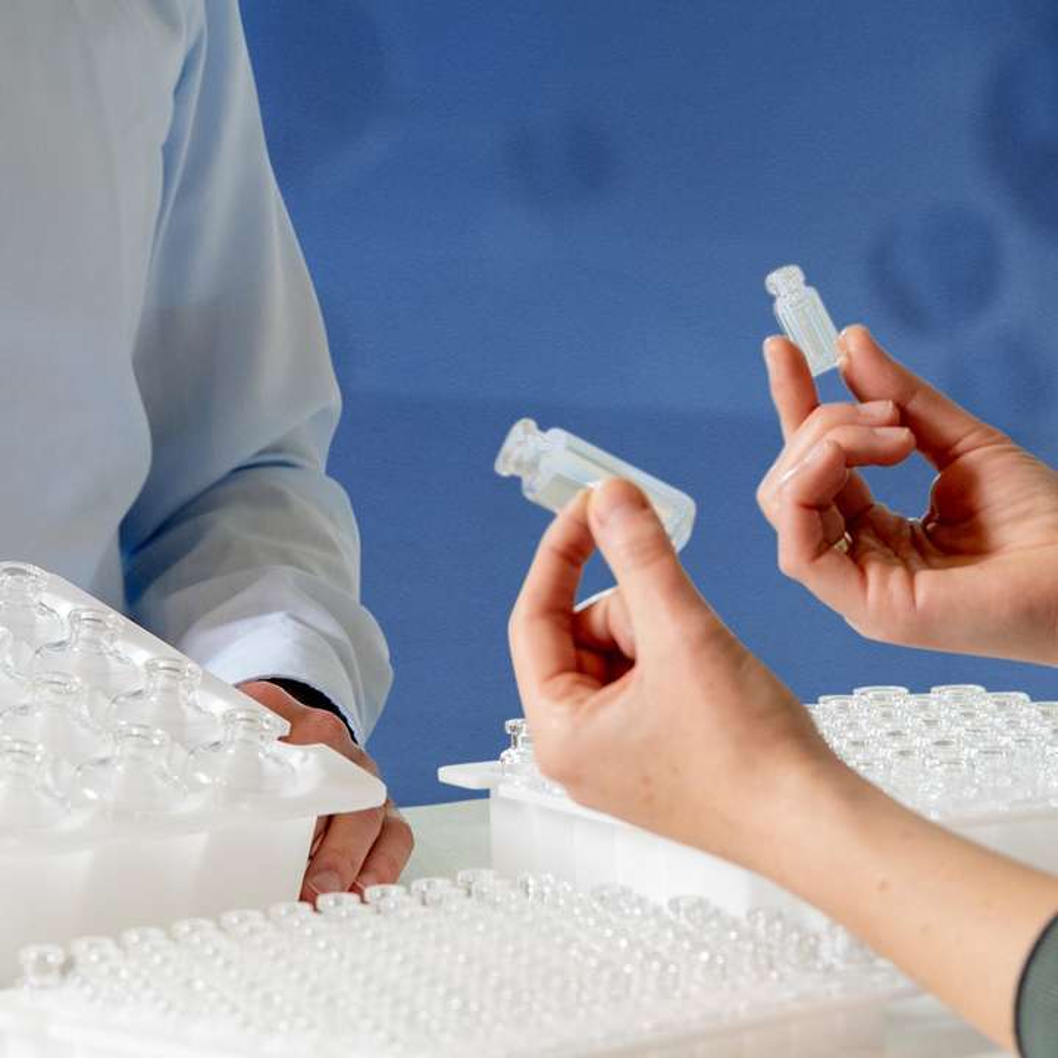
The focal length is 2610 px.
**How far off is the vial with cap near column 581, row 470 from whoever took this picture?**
72.2 centimetres

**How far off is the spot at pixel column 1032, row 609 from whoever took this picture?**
82.2 centimetres

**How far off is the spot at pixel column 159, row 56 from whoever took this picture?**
107.1 centimetres

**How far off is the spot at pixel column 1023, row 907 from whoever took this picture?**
58.3 centimetres

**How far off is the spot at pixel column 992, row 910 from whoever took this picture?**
58.6 centimetres

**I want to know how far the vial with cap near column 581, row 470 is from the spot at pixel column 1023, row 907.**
19.7 centimetres

